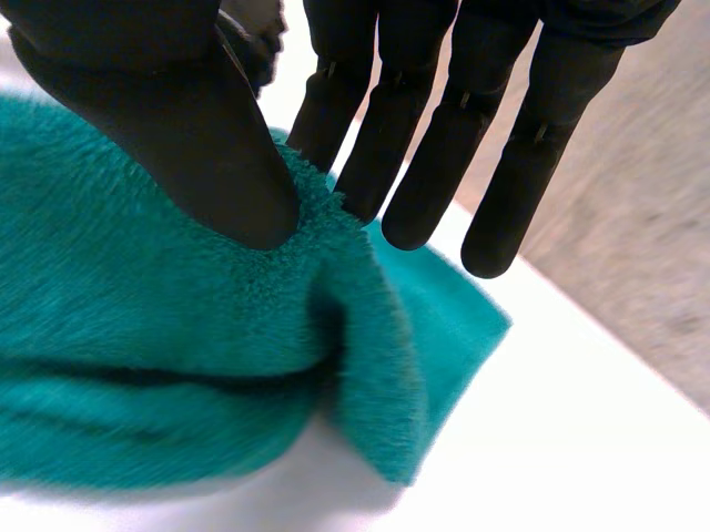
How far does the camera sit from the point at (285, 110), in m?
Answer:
0.706 metres
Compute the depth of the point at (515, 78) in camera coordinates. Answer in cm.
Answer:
66.4 centimetres
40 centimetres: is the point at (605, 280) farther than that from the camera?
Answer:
yes
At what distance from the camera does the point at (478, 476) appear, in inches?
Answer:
10.0 inches
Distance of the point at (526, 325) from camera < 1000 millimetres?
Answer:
yes
